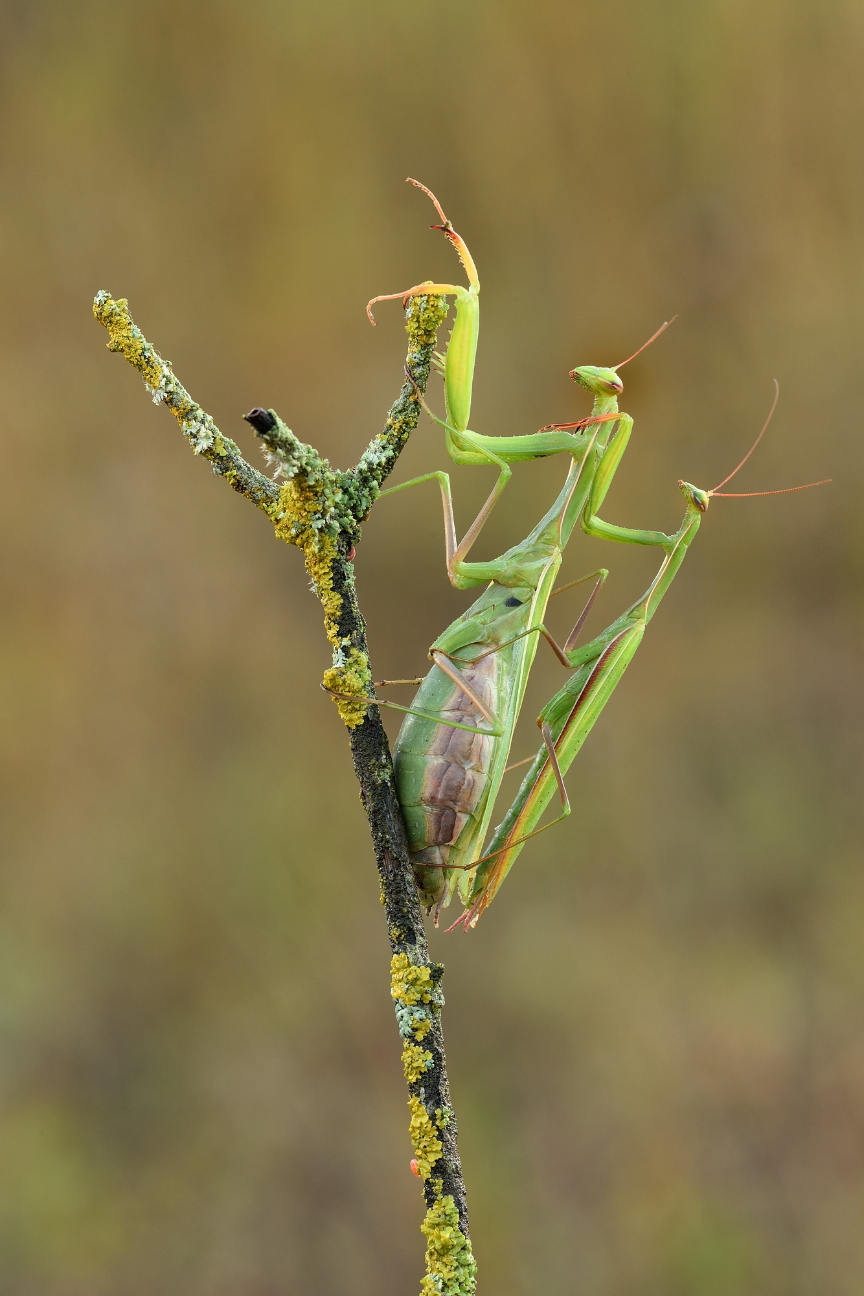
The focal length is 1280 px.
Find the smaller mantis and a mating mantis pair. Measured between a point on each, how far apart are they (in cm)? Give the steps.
Smaller mantis: pixel (589, 694), depth ~ 16.6 cm
Mating mantis pair: pixel (511, 627), depth ~ 16.5 cm
Offset in the image plane ~ 1.3 cm
Depth offset = 16.6 - 16.5 = 0.1 cm
Total distance = sqrt(offset in the image plane**2 + depth offset**2) = sqrt(1.3**2 + 0.1**2) = 1.3 cm
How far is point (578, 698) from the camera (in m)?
0.17
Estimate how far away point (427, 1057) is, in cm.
13.3
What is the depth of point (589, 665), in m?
0.17
